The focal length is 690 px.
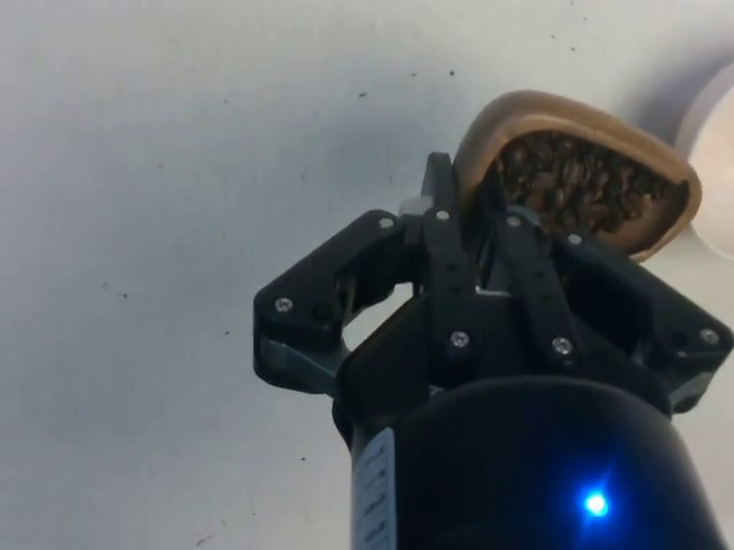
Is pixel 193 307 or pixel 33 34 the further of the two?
pixel 193 307

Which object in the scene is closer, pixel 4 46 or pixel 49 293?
pixel 4 46

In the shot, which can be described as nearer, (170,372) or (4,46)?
(4,46)

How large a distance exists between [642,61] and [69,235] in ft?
1.075

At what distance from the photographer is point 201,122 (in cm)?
37.1

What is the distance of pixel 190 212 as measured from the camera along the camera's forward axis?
397 millimetres

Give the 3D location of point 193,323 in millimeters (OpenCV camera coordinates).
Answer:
(-110, 23, 436)

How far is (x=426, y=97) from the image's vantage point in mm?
371

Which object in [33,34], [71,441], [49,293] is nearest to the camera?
[33,34]

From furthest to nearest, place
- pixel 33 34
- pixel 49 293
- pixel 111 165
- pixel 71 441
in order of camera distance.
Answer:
pixel 71 441
pixel 49 293
pixel 111 165
pixel 33 34

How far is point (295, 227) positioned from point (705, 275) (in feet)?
0.838

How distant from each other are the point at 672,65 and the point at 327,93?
18.2 centimetres

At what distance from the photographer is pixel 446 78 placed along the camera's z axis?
0.366 meters

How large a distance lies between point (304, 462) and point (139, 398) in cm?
12.4

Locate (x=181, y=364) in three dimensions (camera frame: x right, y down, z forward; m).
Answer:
(-0.122, 0.050, 0.452)

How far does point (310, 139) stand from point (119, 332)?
17.4 centimetres

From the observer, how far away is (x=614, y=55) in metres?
0.365

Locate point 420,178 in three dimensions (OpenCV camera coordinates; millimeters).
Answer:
(28, -62, 393)

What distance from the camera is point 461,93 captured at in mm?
371

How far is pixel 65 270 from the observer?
41.2cm

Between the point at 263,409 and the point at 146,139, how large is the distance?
19.6 cm

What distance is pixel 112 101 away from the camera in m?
0.363

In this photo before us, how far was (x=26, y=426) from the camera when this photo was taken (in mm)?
471
